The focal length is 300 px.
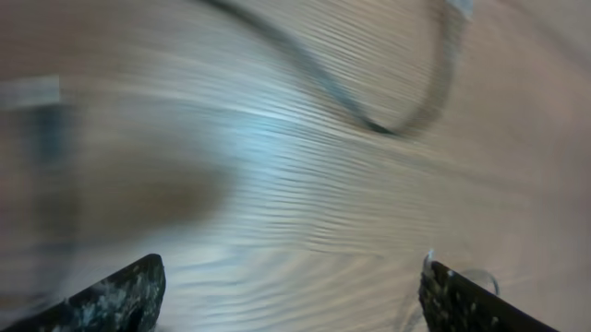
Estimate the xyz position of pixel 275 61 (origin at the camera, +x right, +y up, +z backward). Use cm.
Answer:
(-1.4, 6.9, -19.5)

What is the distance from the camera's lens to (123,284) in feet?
0.237

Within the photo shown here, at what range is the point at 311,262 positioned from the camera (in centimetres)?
22.9

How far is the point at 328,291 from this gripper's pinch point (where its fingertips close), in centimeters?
16.1

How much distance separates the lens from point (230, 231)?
0.651 ft

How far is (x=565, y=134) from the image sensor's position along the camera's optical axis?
0.357 m

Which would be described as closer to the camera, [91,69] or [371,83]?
[91,69]

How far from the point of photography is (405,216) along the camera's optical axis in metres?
0.264

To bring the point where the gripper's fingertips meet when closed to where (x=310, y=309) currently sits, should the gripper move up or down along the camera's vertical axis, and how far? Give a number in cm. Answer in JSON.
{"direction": "down", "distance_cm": 7.8}

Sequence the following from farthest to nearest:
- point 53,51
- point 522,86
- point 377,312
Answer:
point 522,86
point 377,312
point 53,51

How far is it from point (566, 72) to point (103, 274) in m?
0.482

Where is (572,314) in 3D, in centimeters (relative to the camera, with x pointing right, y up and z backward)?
(40.0, -21.5, -43.1)

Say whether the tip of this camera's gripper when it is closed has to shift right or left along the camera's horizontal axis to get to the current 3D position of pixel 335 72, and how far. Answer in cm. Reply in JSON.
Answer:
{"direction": "right", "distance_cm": 2.9}

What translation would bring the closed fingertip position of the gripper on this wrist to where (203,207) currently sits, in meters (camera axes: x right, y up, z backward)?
(-0.058, 0.008, -0.094)

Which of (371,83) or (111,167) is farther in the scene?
(371,83)

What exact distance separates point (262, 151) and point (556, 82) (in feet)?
1.155

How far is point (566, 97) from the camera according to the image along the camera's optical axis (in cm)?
34.6

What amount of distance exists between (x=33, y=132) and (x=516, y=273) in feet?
1.534

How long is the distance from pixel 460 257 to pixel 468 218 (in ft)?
0.138

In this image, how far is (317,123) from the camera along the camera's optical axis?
0.214m

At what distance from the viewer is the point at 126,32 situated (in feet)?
0.520

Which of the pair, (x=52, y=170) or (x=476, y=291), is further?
(x=52, y=170)

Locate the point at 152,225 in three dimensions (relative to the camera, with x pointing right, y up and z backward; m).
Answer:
(-0.085, -0.035, -0.178)

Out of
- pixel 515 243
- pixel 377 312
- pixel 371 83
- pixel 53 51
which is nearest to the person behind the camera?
pixel 53 51

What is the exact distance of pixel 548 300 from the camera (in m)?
0.397

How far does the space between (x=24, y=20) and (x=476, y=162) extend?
348 millimetres

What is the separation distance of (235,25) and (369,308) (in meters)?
0.246
